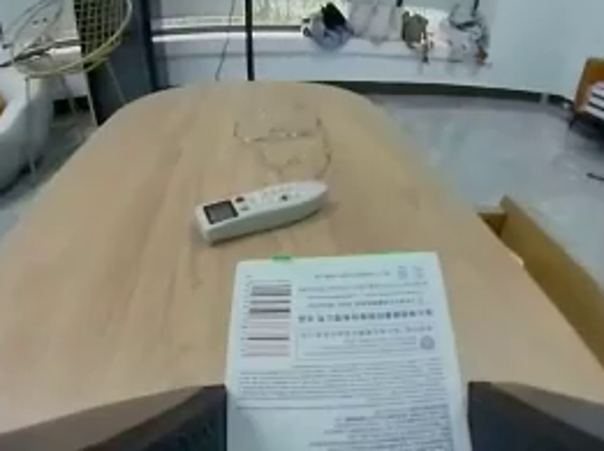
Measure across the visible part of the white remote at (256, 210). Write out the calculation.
Real size ≈ 12.5 cm
Edge pixels: (197, 227), (326, 192)
Size in the image = √((326 − 197)² + (227 − 192)²) = 134 px
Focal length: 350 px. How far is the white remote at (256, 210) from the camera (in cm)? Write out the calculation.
Depth = focal length × real size / size in the image = 350 × 12.5 / 134 = 32.6 cm
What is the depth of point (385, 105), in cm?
225.0
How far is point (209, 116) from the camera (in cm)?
56.6
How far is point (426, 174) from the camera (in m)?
0.440
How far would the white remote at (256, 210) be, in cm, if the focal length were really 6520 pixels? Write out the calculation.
Depth = focal length × real size / size in the image = 6520 × 12.5 / 134 = 608.2 cm
